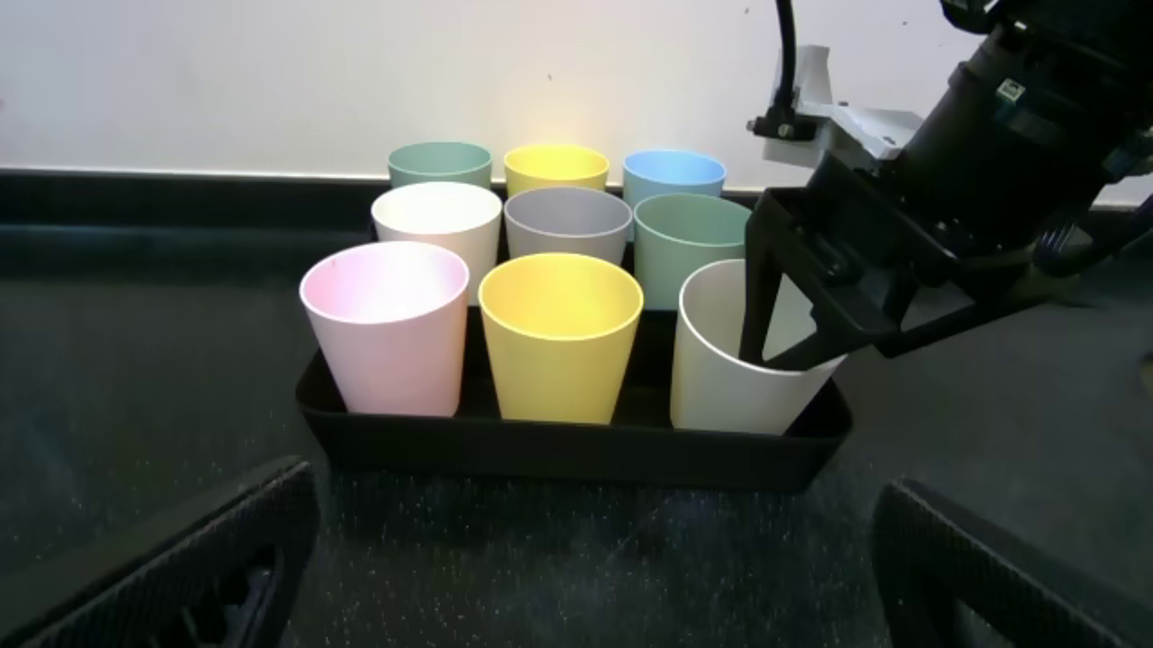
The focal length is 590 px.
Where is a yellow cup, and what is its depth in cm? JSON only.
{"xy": [562, 299], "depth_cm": 30.2}
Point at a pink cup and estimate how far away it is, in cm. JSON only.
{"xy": [382, 290], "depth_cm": 30.1}
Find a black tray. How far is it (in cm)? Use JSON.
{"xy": [471, 443], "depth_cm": 27.4}
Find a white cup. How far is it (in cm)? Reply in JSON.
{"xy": [734, 396], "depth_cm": 25.3}
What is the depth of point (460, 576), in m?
0.243
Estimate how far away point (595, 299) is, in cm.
29.5
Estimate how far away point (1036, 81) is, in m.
0.167
